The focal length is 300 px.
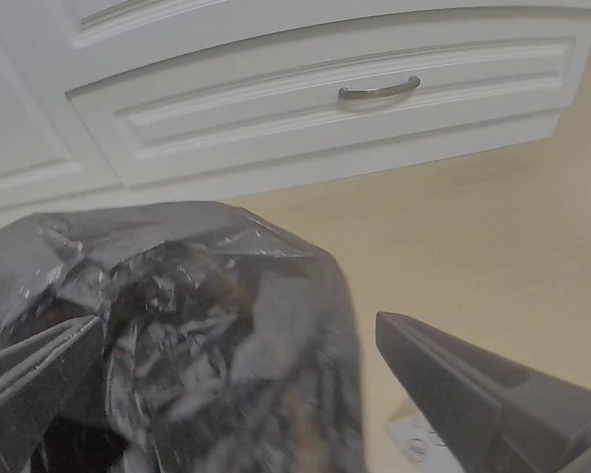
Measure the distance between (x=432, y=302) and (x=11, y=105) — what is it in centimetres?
62.2

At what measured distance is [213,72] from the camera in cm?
30.1

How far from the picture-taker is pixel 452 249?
16.07 inches

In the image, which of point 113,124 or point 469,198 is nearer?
point 113,124

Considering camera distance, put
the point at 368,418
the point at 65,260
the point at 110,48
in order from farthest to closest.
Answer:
1. the point at 368,418
2. the point at 110,48
3. the point at 65,260

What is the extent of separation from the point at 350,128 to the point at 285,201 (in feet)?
0.51

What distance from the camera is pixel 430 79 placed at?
0.35m

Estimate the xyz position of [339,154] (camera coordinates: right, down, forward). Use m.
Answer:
(0.070, -0.121, 0.447)

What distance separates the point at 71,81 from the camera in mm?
263

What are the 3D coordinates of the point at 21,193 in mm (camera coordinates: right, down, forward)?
(-497, -55, 403)

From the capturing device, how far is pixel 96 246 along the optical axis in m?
0.10

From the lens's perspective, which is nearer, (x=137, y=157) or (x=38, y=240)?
(x=38, y=240)

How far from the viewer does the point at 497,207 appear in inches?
17.10

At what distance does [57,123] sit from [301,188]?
1.286 feet

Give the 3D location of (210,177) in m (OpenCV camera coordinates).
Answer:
(-0.131, -0.090, 0.447)

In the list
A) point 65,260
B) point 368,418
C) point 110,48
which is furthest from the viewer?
point 368,418

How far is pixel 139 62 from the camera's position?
0.867 ft

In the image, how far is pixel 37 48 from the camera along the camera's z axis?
0.22 meters

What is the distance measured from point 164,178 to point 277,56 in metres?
0.25

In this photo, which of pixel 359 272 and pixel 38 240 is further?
pixel 359 272

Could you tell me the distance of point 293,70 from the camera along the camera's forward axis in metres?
0.32

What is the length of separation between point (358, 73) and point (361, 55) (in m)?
0.03

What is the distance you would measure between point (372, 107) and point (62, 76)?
1.324 ft
